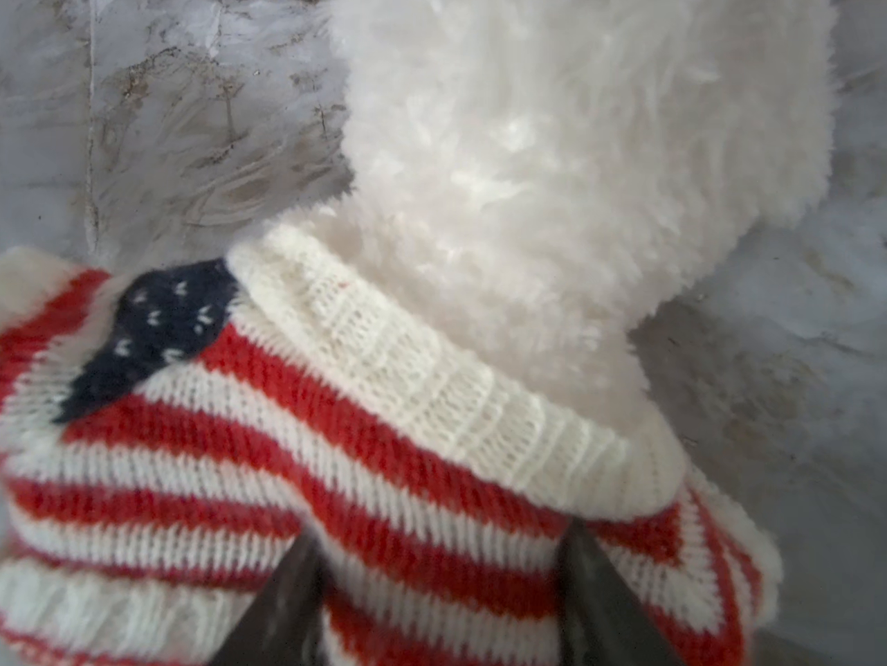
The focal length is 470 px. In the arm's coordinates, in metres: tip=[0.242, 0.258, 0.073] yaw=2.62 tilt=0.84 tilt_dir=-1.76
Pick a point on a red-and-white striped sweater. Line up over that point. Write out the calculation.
Red-and-white striped sweater: pixel (327, 421)
Where the gripper would land: (438, 541)
Offset right in the picture ~ -0.012 m
Offset up in the picture ~ 0.021 m
Picture right, in the arm's axes = (cos(yaw), sin(yaw)) = (cos(2.62), sin(2.62)) = (-0.867, 0.498)
Picture up, in the arm's axes = (-sin(yaw), cos(yaw)) = (-0.498, -0.867)
Move = offset right * picture right + offset up * picture up = -0.012 * (-0.867, 0.498) + 0.021 * (-0.498, -0.867) = (0.000, -0.024) m
New position = tip + move = (0.242, 0.258) + (0.000, -0.024) = (0.242, 0.234) m
Length of the move = sqrt(0.000**2 + (-0.024)**2) = 0.024 m
Lined up before moving (within 0.02 m)? 0.024 >= 0.02, so no
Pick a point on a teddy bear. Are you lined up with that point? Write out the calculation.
Teddy bear: pixel (378, 384)
Where the gripper would land: (438, 541)
Offset right in the picture ~ -0.002 m
Offset up in the picture ~ 0.027 m
Picture right, in the arm's axes = (cos(yaw), sin(yaw)) = (cos(2.62), sin(2.62)) = (-0.867, 0.498)
Picture up, in the arm's axes = (-sin(yaw), cos(yaw)) = (-0.498, -0.867)
Move = offset right * picture right + offset up * picture up = -0.002 * (-0.867, 0.498) + 0.027 * (-0.498, -0.867) = (-0.012, -0.024) m
New position = tip + move = (0.242, 0.258) + (-0.012, -0.024) = (0.230, 0.234) m
Length of the move = sqrt((-0.012)**2 + (-0.024)**2) = 0.027 m
Lined up (within 0.02 m)? 0.027 >= 0.02, so no
